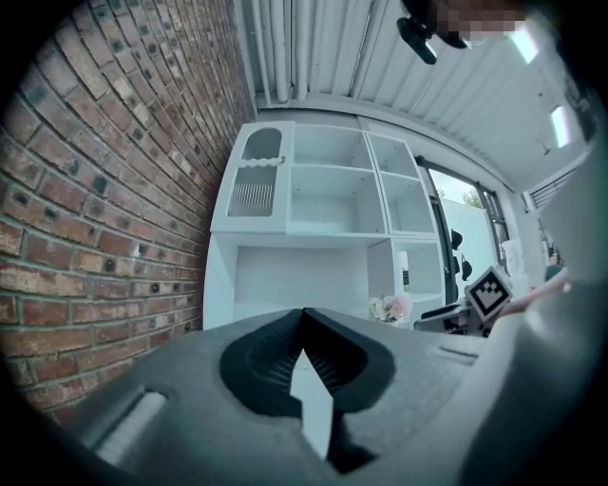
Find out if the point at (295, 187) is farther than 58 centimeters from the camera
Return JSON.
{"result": true}
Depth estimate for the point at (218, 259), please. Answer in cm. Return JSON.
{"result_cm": 53.1}
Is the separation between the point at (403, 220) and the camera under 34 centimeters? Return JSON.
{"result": false}
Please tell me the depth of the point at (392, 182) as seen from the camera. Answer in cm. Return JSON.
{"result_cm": 64.3}
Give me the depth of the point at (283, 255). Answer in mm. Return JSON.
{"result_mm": 786}
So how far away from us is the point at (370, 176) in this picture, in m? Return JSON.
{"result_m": 0.612}
